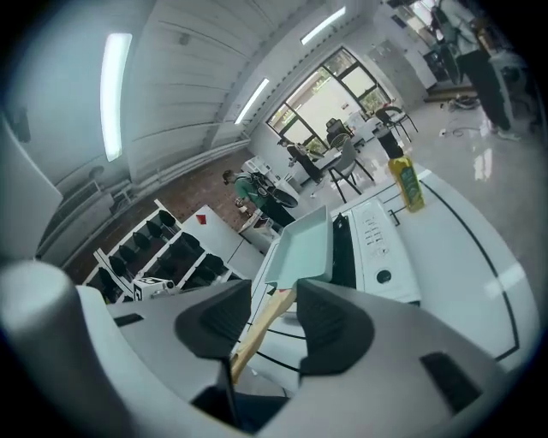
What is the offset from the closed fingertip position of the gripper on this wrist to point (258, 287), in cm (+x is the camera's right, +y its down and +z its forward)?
(-6.4, 24.8, 40.1)

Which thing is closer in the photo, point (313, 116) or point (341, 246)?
point (341, 246)

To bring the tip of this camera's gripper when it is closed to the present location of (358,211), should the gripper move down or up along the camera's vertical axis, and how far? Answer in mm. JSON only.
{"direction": "up", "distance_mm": 67}

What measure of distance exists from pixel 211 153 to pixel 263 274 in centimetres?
300.1

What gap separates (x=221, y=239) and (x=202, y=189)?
1.384 m

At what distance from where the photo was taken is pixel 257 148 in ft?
12.707

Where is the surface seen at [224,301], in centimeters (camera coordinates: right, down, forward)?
(-3.1, 5.2, 6.8)

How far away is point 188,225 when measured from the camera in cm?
153.5

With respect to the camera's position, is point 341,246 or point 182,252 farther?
point 182,252

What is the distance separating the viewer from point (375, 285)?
0.474 ft

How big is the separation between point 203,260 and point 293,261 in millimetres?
1567

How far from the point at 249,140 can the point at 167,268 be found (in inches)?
158.44

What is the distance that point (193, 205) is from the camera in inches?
87.29

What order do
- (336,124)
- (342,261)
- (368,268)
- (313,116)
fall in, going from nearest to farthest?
(368,268) < (342,261) < (336,124) < (313,116)

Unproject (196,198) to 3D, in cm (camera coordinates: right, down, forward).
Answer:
(-156.0, -38.7, 232.6)

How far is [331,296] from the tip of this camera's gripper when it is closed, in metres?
0.057

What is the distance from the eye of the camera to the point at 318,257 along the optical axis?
10.08 inches

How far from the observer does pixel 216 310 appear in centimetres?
6.0

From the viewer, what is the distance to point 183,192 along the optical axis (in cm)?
218.2

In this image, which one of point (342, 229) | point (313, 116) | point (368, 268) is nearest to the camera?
point (368, 268)

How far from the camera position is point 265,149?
3802 millimetres

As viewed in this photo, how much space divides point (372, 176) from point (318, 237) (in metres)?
2.107

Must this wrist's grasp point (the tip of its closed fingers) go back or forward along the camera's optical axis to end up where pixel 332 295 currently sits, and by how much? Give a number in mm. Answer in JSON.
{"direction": "back", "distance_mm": 37}

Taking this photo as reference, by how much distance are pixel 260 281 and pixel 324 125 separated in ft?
13.064

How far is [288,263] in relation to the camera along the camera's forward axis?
314 millimetres

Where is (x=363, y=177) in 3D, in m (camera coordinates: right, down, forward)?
(1.492, -0.673, 1.872)

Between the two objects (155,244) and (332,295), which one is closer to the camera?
(332,295)
